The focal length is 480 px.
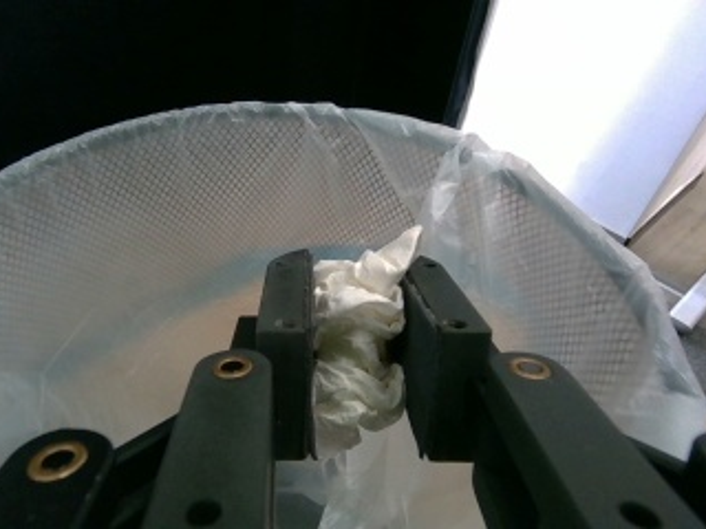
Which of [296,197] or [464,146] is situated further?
[296,197]

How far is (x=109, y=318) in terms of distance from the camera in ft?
0.731

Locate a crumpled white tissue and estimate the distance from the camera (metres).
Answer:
(356, 331), 0.095 metres

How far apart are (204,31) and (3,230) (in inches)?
47.91

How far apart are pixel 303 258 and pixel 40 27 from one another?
118.2cm

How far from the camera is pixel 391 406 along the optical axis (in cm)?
9.4

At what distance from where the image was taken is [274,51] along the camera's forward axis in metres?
1.364

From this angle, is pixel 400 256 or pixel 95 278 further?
pixel 95 278

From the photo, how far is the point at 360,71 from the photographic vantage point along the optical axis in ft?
5.086

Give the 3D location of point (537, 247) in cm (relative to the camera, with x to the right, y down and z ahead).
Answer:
(7.1, -0.7, 19.4)

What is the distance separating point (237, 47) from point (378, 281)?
4.469ft

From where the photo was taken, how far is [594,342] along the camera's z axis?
0.550 ft

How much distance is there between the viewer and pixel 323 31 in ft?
4.478

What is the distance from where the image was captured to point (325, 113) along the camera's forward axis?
23.2 cm

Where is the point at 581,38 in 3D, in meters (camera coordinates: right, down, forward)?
(0.671, -0.669, 1.473)

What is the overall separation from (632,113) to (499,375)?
1696 millimetres

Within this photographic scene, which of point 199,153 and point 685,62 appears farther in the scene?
point 685,62

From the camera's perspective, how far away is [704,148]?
70.15 inches
